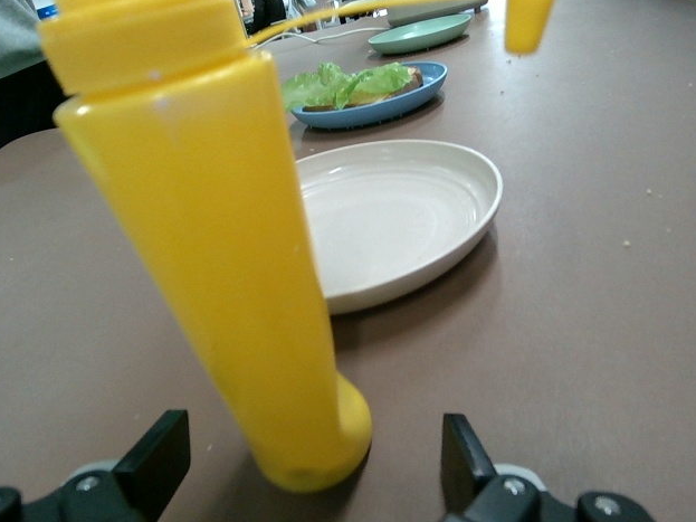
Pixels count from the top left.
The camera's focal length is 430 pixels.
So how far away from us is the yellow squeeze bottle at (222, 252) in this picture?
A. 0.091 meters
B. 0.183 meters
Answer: A
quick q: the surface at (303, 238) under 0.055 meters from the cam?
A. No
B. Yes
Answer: A
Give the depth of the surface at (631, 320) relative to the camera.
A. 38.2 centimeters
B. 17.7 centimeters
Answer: B
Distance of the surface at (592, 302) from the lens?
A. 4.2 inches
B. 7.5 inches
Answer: B
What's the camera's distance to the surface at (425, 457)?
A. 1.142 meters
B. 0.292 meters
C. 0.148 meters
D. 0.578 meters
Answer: C
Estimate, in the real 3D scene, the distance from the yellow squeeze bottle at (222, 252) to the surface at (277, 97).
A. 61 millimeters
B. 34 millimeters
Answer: B
